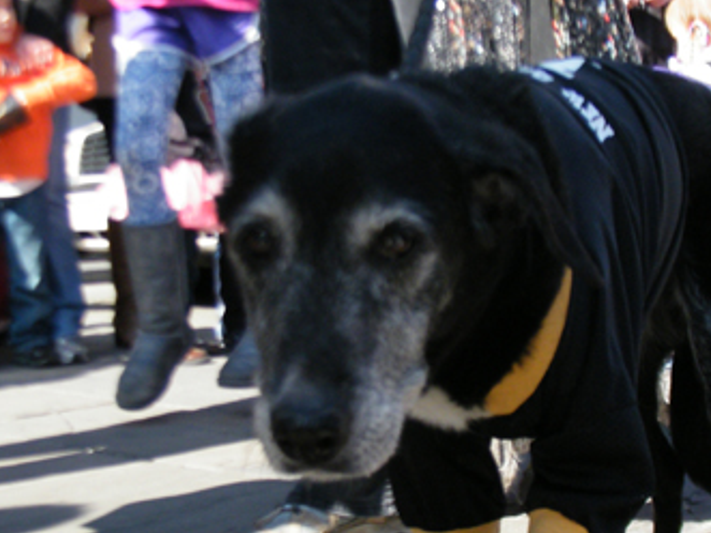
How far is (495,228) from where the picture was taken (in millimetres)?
1882

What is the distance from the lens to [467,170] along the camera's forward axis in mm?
1837

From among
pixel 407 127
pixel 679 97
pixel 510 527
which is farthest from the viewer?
pixel 510 527

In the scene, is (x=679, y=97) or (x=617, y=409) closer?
(x=617, y=409)

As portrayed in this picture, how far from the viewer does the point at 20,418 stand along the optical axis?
16.7ft

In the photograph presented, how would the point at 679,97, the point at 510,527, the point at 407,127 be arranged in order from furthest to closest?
the point at 510,527, the point at 679,97, the point at 407,127

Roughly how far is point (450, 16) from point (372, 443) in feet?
5.21

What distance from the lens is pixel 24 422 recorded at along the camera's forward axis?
5002mm

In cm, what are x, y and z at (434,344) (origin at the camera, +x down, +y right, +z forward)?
(12, 12, 188)

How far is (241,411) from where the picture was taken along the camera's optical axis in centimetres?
508

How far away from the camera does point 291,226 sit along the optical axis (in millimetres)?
1844

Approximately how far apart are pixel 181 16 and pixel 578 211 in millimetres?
2184

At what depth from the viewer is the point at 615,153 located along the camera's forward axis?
88.0 inches

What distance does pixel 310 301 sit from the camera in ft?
5.86

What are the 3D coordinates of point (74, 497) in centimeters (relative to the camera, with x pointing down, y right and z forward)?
(70, -85, 386)

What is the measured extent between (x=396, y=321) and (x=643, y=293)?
26.4 inches

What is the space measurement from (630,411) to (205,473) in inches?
94.9

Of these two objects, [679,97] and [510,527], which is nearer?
[679,97]

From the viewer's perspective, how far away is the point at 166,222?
368 cm

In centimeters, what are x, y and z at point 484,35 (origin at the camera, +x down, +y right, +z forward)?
(-58, 33, 315)

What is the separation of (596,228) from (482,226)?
0.22m

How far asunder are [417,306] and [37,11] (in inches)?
183
